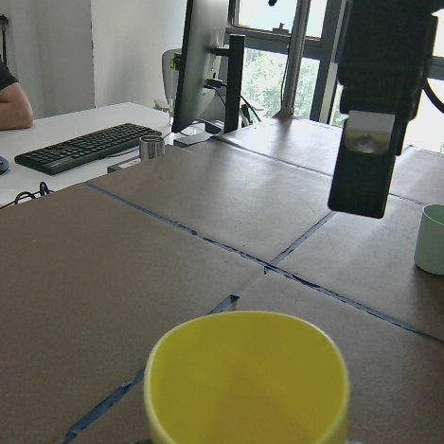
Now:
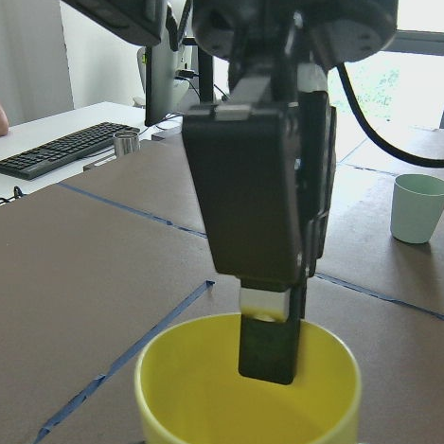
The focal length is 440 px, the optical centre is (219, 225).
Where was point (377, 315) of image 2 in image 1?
[400, 345]
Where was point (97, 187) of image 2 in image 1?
[123, 190]
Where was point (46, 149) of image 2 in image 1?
[70, 145]
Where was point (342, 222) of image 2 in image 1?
[365, 246]
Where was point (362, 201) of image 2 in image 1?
[385, 226]
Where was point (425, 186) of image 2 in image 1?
out of view
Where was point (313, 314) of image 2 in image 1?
[337, 338]
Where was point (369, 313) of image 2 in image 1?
[392, 342]
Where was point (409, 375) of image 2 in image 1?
[432, 409]
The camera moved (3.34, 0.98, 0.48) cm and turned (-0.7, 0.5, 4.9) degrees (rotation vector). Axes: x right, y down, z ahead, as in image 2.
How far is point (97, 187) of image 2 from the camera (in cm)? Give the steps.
In image 1: (123, 190)
Lens distortion: small
Without the rotation = (123, 190) rotated by (0.7, -0.5, -4.9) degrees = (116, 193)
Disparity in x = 116 - 97 = 19 px
Pixels from centre = 116 - 219 = -103 px
Depth = (focal length * move right - pixels from centre * move ahead) / disparity = (440 * 3.34 - (-103) * 0.48) / 19 = (1469.6 - (-49.44)) / 19 = 1519.04 / 19 = 79.9 cm
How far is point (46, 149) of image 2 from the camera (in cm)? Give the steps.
In image 1: (70, 145)
Lens distortion: small
Without the rotation = (70, 145) rotated by (0.7, -0.5, -4.9) degrees = (59, 152)
Disparity in x = 59 - 46 = 13 px
Pixels from centre = 59 - 219 = -160 px
Depth = (focal length * move right - pixels from centre * move ahead) / disparity = (440 * 3.34 - (-160) * 0.48) / 13 = (1469.6 - (-76.8)) / 13 = 1546.4 / 13 = 119.0 cm
